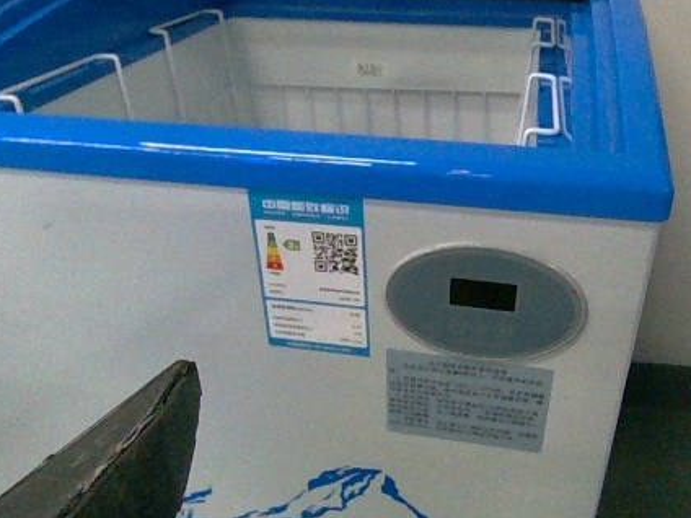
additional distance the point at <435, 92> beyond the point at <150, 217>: 46.5 cm
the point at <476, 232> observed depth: 34.4 cm
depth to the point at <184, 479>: 9.9 cm
